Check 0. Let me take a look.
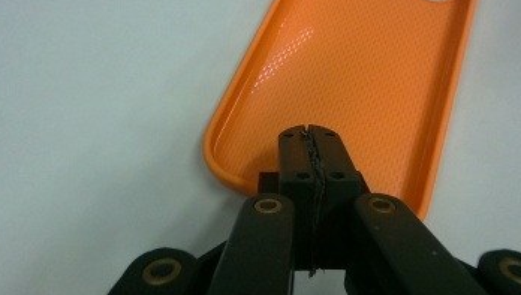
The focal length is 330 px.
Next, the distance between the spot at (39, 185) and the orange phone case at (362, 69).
About 0.12 meters.

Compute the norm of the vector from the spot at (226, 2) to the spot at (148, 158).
About 0.08 meters.

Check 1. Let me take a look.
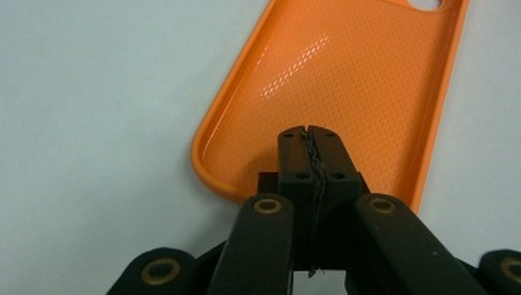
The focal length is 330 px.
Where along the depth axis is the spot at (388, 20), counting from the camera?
About 0.14 meters.

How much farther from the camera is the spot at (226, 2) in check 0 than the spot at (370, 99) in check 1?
0.02 meters.

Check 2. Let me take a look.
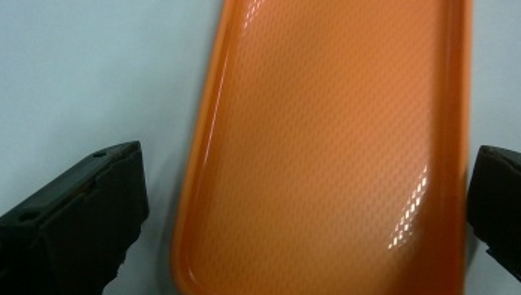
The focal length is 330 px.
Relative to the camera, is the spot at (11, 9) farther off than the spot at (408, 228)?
Yes.

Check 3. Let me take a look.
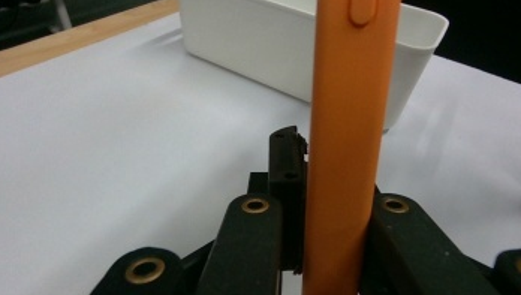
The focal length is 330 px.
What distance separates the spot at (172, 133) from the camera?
About 0.30 meters.

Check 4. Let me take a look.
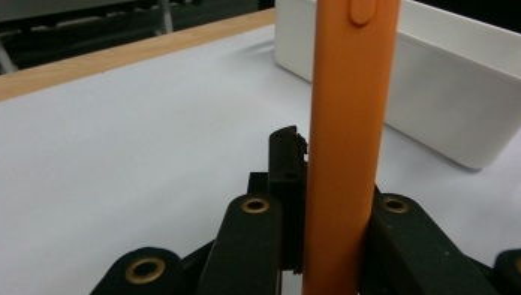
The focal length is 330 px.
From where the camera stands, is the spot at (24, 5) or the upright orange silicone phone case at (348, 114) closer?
The upright orange silicone phone case at (348, 114).

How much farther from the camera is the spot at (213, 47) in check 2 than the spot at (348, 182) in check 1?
0.04 meters.

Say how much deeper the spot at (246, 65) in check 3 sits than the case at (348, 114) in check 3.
About 0.30 meters.

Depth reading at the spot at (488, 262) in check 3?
About 0.22 meters.

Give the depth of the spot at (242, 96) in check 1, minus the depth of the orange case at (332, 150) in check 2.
0.03 meters.

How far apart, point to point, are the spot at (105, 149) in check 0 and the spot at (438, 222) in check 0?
About 0.12 meters.

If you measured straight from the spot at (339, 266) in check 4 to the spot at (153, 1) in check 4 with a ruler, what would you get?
About 2.32 meters.

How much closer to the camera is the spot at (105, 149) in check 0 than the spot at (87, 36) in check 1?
0.02 meters.

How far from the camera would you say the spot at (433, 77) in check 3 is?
About 0.41 meters.

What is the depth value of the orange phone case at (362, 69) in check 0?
About 0.12 meters.

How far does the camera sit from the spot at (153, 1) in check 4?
About 2.07 meters.

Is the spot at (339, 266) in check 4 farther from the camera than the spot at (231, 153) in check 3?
No.

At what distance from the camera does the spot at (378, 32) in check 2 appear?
About 0.11 meters.

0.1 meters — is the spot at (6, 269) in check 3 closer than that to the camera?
No.

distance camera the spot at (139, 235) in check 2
About 0.10 meters.

